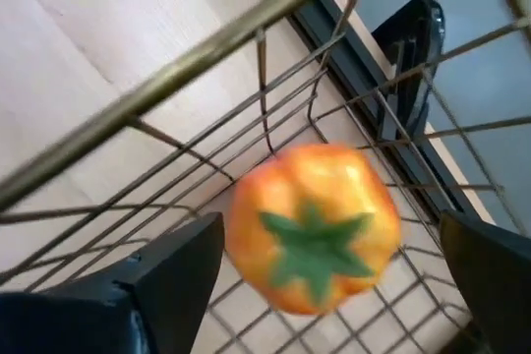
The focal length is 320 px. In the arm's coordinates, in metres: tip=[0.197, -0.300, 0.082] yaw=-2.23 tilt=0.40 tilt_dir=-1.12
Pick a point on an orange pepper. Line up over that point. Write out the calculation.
Orange pepper: pixel (314, 228)
Going straight down, the gripper lands at: (326, 229)
Offset right in the picture ≈ -0.005 m
Offset up in the picture ≈ 0.000 m
Picture right, in the arm's axes = (cos(yaw), sin(yaw)) = (cos(-2.23), sin(-2.23)) = (-0.612, -0.790)
Picture up, in the arm's axes = (-sin(yaw), cos(yaw)) = (0.790, -0.612)
Move = offset right * picture right + offset up * picture up = -0.005 * (-0.612, -0.790) + 0.000 * (0.790, -0.612) = (0.003, 0.004) m
Target = tip + move = (0.197, -0.300) + (0.003, 0.004) = (0.200, -0.296) m
Length of the move = sqrt(0.003^2 + 0.004^2) = 0.005 m
Lined up already (within 0.02 m)? 0.005 < 0.02, so yes
